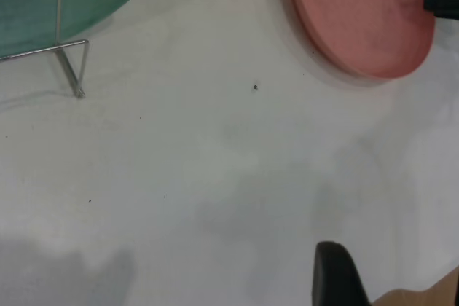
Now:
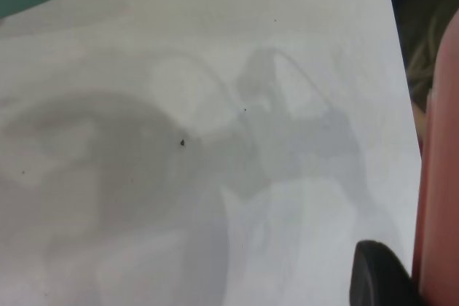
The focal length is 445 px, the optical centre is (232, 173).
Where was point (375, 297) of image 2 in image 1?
on the gripper
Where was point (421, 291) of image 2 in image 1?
on the gripper
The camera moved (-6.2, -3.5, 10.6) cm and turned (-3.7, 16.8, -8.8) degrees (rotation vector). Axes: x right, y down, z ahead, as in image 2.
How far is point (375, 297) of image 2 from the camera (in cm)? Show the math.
In image 1: it moves with the camera, so can't triangulate
Depth by eye ≈ 9.8 cm
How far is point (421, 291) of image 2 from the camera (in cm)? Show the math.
In image 1: it moves with the camera, so can't triangulate
Depth by eye ≈ 10.9 cm
